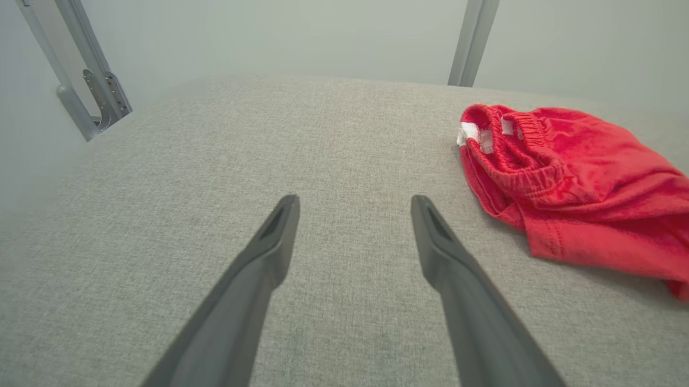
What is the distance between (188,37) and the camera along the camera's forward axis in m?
0.701

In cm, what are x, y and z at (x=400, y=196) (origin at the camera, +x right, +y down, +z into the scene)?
(4.6, 0.2, 22.6)

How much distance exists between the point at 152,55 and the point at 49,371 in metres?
0.854

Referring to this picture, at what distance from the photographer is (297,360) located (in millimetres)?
149

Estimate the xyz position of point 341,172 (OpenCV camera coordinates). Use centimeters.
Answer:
(-0.1, -1.9, 24.6)

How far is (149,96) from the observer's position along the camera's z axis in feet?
2.724

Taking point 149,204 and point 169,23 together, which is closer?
point 149,204

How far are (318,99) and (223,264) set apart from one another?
0.246 meters

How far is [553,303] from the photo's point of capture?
0.548 ft

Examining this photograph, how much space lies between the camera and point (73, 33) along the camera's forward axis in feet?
2.272

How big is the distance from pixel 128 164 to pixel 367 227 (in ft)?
0.777

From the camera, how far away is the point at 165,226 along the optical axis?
0.205 m

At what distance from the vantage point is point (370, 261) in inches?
7.33

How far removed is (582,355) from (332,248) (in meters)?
0.157

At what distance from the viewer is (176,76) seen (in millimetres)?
778

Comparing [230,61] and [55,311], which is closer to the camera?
[55,311]

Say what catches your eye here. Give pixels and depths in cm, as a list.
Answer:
- shorts (581,180): 17.9 cm

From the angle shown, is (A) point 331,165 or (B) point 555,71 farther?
(B) point 555,71
